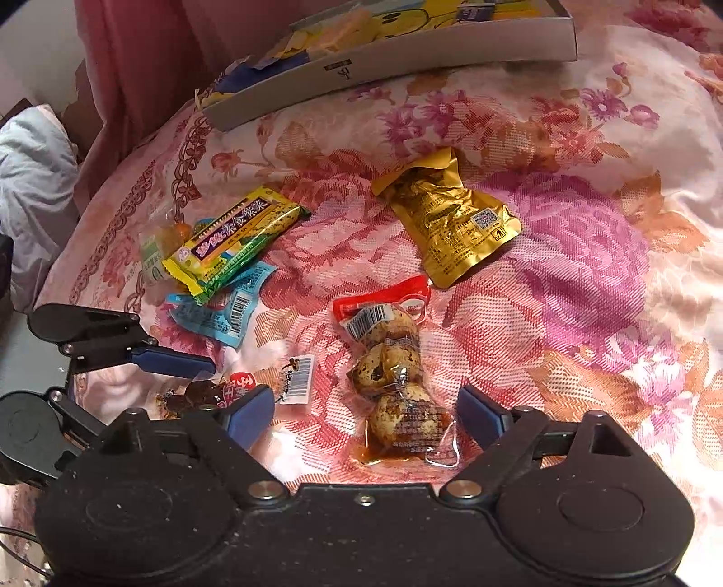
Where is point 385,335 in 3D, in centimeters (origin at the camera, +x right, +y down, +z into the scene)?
(1.0, 1.2, 16.6)

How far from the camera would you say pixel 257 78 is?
322 mm

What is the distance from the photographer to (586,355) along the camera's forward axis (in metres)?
0.137

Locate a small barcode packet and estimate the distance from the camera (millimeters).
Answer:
(298, 379), 179 millimeters

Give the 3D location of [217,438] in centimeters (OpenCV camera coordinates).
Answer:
(-3.6, 3.1, 7.3)

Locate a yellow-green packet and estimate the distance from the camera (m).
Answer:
[235,239], 0.228 m

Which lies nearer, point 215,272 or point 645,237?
point 645,237

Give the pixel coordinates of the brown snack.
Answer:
[199, 395]

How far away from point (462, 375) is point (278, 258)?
15.2 cm

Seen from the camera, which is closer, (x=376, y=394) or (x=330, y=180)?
(x=376, y=394)

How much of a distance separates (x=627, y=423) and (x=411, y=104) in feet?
0.780

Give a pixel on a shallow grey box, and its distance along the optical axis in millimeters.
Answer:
(407, 59), 199 millimeters

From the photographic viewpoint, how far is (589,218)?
0.166 metres

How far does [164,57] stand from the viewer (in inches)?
17.20

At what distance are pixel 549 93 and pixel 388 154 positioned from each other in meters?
0.132

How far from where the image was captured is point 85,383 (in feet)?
0.730

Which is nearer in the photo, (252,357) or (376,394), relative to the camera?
(376,394)

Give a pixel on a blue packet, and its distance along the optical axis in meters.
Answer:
(222, 312), 0.226 meters

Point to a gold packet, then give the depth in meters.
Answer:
(452, 221), 0.193 meters

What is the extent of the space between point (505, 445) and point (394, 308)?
114 millimetres

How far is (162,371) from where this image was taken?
0.189 meters

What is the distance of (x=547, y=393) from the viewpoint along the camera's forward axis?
131mm

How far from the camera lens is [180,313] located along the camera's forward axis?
240mm
